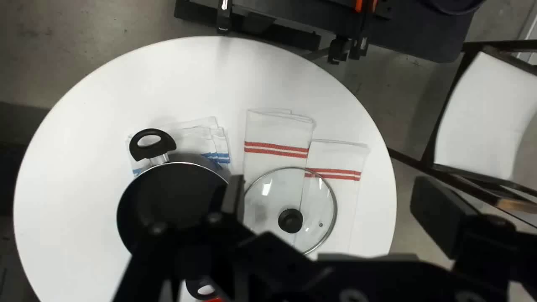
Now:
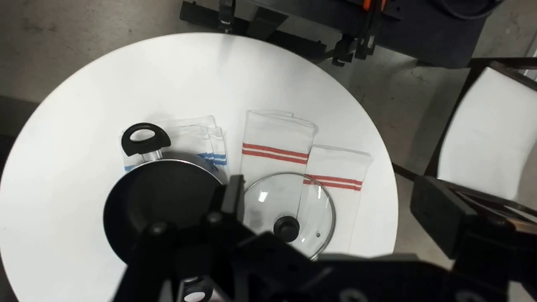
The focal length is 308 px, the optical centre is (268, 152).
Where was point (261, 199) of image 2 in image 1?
[264, 193]
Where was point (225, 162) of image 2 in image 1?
[228, 160]
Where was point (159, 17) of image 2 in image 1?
[153, 16]
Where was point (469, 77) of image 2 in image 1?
[463, 61]
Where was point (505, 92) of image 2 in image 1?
[498, 76]
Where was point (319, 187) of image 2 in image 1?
[319, 179]
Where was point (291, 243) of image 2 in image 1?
[295, 234]
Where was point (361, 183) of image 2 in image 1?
[359, 174]
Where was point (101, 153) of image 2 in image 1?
[109, 158]
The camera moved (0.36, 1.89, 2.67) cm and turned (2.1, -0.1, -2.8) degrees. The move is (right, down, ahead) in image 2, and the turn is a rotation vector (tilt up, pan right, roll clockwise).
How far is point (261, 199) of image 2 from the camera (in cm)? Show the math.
Match in image 1: (264, 193)
Lens distortion: small
Corrected for the turn = (264, 193) rotated by (-2.1, 0.1, 2.8) degrees = (262, 204)
Shift in y = 204 − 199 = 5 px, too small to triangulate
Depth ≈ 70.7 cm
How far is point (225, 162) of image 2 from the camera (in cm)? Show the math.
Match in image 1: (228, 160)
Lens distortion: small
Corrected for the turn = (228, 160) rotated by (-2.1, 0.1, 2.8) degrees = (228, 169)
Shift in y = 169 − 162 = 7 px, too small to triangulate
Depth ≈ 69.8 cm
